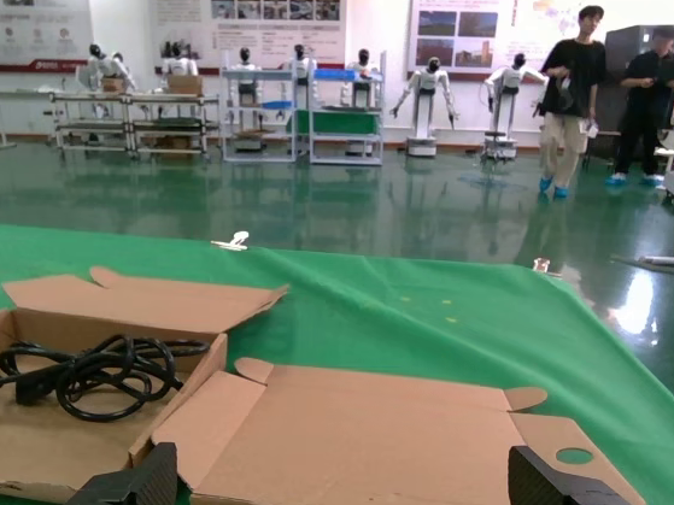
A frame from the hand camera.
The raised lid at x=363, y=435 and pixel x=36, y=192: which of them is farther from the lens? pixel x=36, y=192
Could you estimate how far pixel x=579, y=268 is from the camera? 271 cm
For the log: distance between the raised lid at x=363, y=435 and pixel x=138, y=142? 567 cm
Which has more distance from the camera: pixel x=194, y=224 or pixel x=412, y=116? pixel x=412, y=116
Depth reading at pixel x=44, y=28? 551 cm
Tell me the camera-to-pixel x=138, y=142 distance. 537 cm
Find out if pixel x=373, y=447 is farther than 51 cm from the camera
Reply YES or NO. NO
